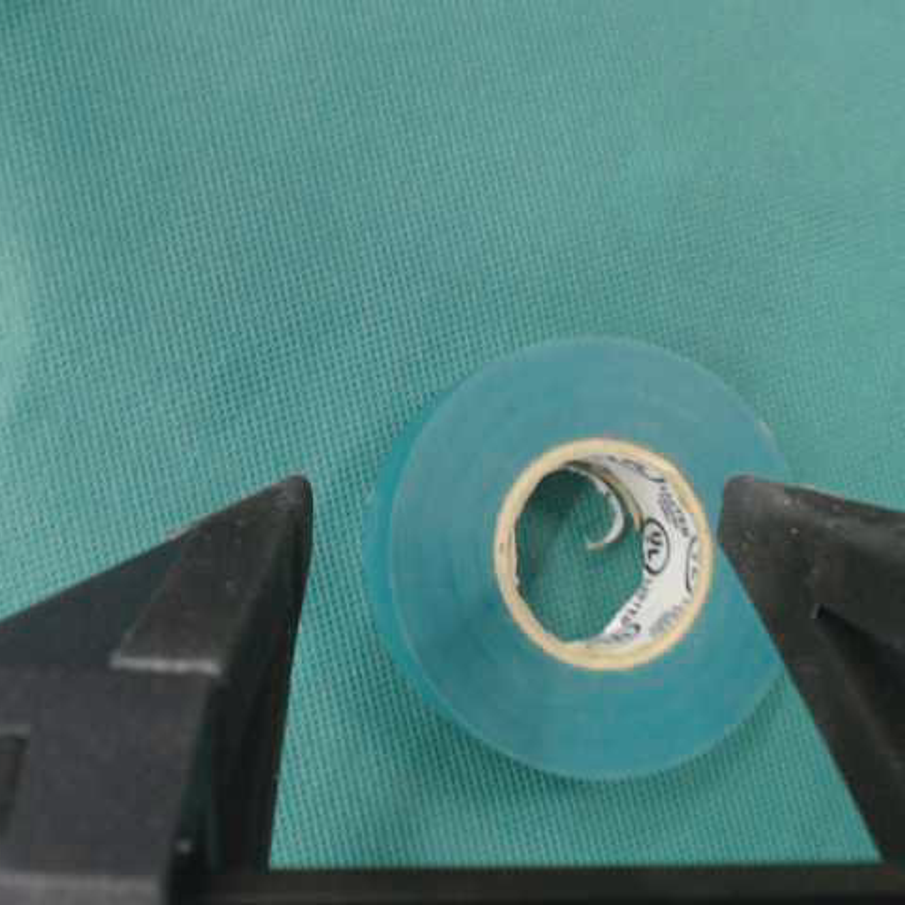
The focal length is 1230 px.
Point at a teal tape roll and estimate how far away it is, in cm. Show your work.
Position in the image: (626, 702)
Edge pixels: (567, 773), (579, 341)
Span in pixels = √((579 − 567)² + (773 − 341)²) = 432 px
True span ≈ 6.9 cm
Distance from the camera = focal length × true span ÷ span in pixels = 1230 × 6.9 ÷ 432 = 19.6 cm
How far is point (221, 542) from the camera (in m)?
0.125
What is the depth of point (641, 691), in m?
0.197
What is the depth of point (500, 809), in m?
0.211
